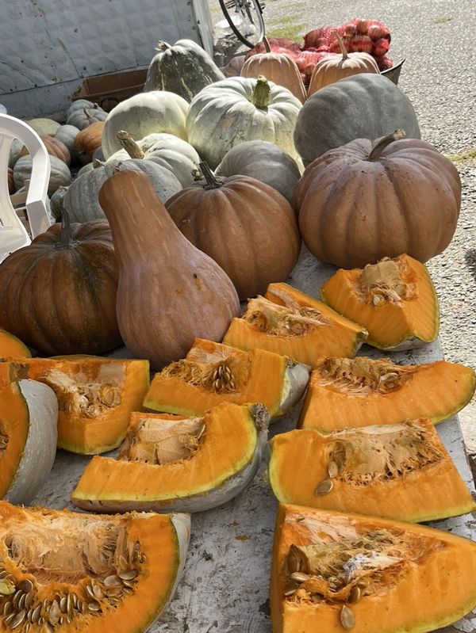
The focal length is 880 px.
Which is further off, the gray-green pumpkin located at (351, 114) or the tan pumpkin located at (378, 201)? gray-green pumpkin
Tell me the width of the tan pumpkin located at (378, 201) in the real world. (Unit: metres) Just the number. 0.28
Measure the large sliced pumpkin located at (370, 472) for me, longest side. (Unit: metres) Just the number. 0.24
